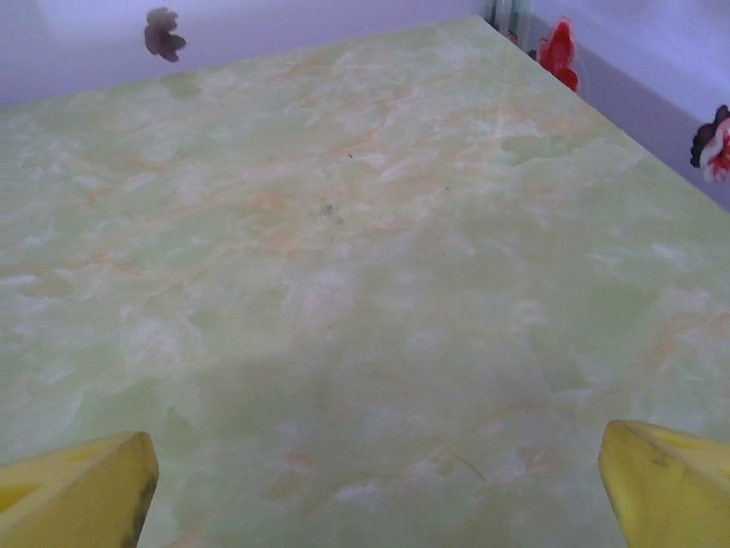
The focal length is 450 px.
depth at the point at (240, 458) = 15.8 cm
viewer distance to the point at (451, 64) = 34.9 cm
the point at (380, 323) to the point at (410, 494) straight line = 7.0 cm
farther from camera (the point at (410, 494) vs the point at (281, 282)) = the point at (281, 282)
